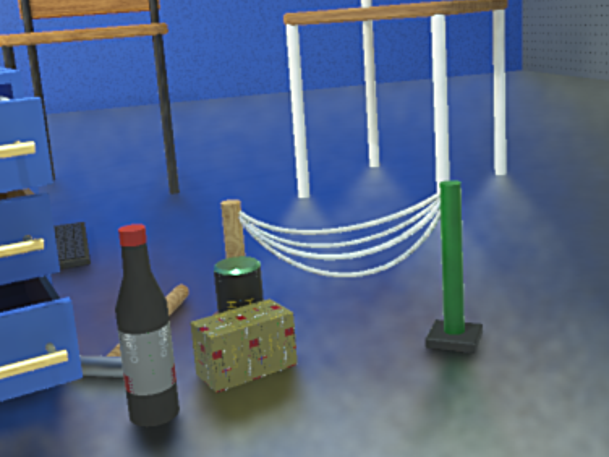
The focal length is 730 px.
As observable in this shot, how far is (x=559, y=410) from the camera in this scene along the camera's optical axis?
0.84m

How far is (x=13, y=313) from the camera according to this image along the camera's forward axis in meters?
0.70

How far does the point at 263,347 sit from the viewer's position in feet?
3.13

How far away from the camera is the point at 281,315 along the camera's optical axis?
963 mm

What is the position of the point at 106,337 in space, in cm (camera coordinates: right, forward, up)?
(-30.0, 111.6, -16.4)

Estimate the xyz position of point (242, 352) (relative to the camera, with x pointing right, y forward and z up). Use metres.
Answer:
(-0.079, 0.940, -0.156)

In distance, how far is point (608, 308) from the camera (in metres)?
1.10

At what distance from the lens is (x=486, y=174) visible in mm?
1975

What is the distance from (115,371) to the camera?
3.204ft

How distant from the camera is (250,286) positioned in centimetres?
100.8

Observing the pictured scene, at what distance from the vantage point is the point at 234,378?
0.94 metres
